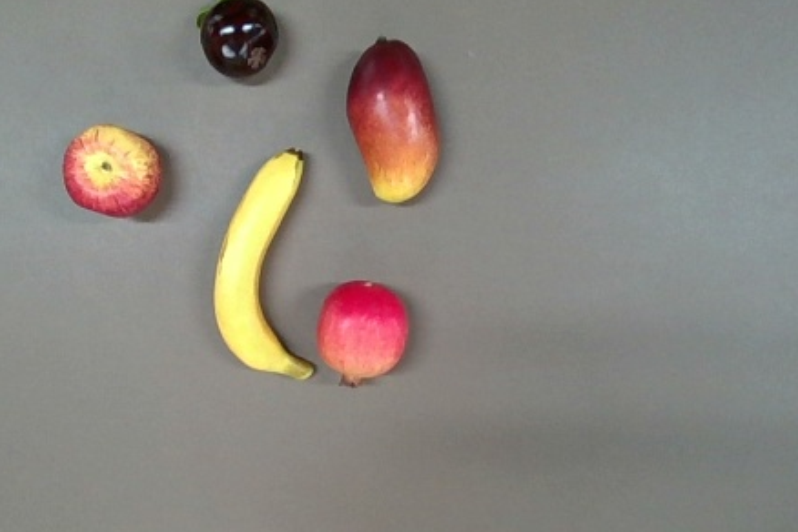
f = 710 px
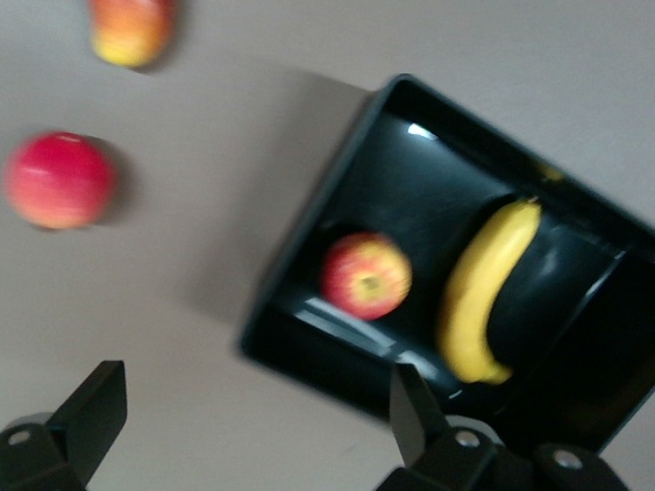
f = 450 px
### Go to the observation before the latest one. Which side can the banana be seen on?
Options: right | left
left

